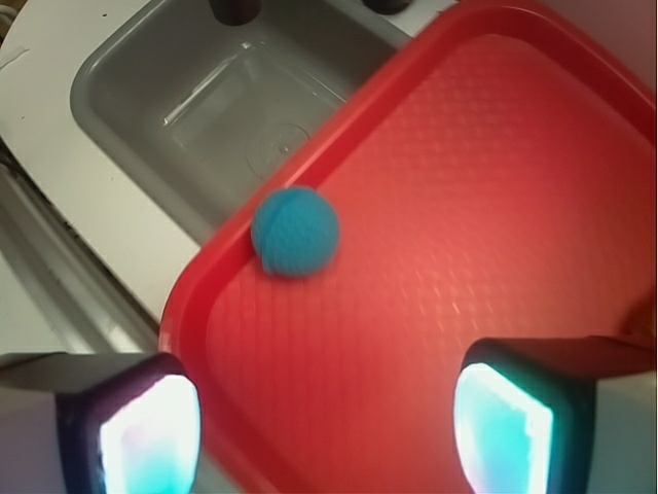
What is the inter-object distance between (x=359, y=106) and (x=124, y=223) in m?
0.17

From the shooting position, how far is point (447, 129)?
0.21 m

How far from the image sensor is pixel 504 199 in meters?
0.20

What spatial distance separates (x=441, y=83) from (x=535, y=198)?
9.5 centimetres

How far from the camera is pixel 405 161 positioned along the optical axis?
0.21 meters

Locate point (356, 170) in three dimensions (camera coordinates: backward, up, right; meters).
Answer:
(-0.209, 0.050, 0.027)

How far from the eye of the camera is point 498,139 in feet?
0.70

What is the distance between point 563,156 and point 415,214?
4.29 inches

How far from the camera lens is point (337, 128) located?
0.20 m

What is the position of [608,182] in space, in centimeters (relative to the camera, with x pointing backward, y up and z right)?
(-20.6, 4.5, 19.4)

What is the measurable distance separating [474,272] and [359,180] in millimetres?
87

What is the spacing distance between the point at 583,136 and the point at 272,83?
0.23 metres

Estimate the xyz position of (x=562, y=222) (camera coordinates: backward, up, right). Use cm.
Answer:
(-20.2, 1.8, 15.6)

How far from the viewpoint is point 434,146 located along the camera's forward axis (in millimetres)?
212

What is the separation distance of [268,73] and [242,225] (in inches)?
5.89

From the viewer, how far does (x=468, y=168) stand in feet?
0.69

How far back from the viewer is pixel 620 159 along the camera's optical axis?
0.21m

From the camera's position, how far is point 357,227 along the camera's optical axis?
0.664 ft
